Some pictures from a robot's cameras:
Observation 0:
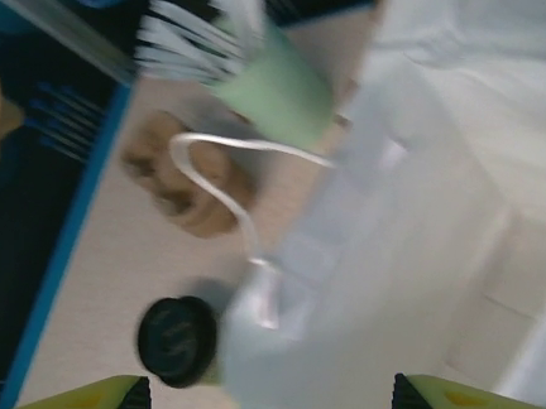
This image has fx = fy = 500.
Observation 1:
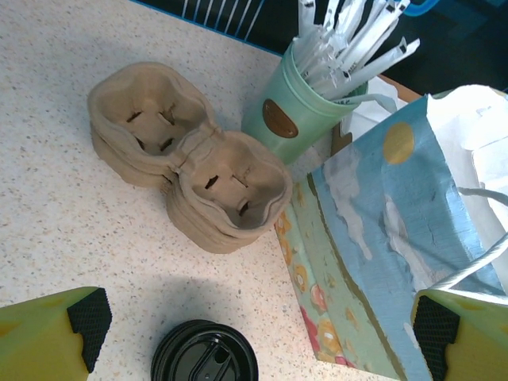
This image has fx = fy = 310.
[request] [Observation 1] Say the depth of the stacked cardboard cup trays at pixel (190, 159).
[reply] 0.301 m
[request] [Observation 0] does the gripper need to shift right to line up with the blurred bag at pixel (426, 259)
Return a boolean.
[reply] true
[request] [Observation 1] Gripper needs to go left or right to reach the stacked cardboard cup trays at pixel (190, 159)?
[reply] left
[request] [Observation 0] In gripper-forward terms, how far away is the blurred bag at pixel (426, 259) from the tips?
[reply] 0.248 m
